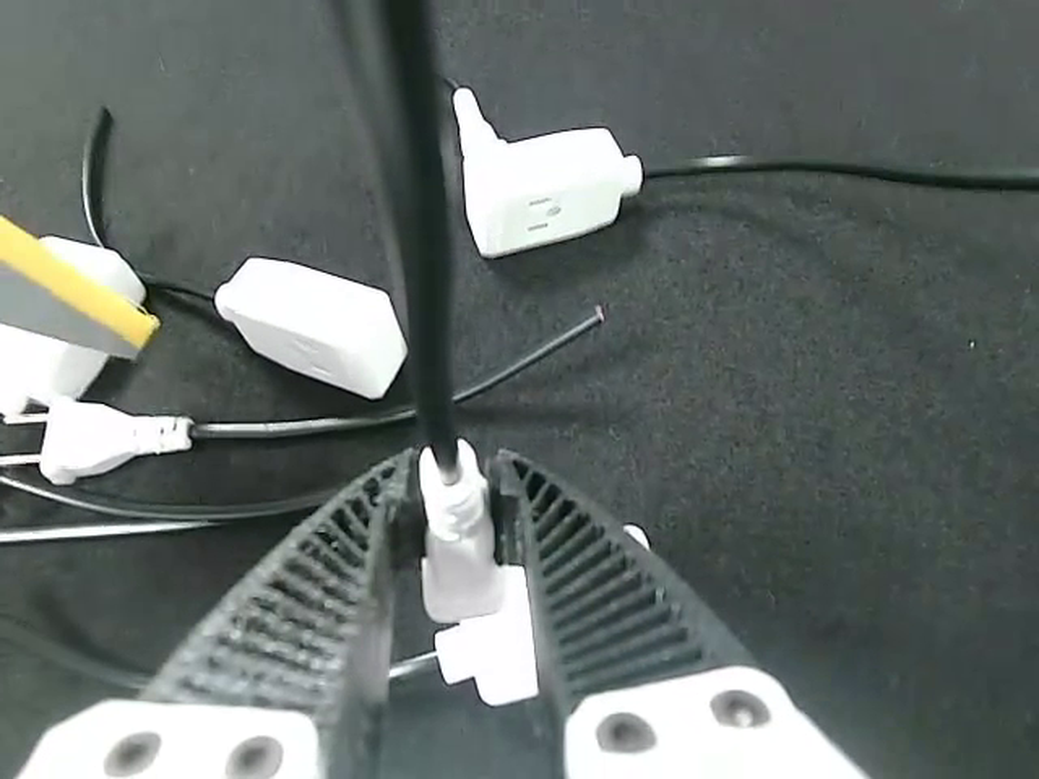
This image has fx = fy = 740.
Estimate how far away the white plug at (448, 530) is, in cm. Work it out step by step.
Actual span ≈ 1.1 cm
Edge pixels: (425, 531), (492, 529)
Span in pixels = sqrt((492 - 425)^2 + (531 - 529)^2) = 67 px
Depth = focal length * actual span / span in pixels = 740 * 1.1 / 67 = 12.1 cm
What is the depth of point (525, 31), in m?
0.29
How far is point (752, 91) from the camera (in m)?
0.27
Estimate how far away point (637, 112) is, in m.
0.27
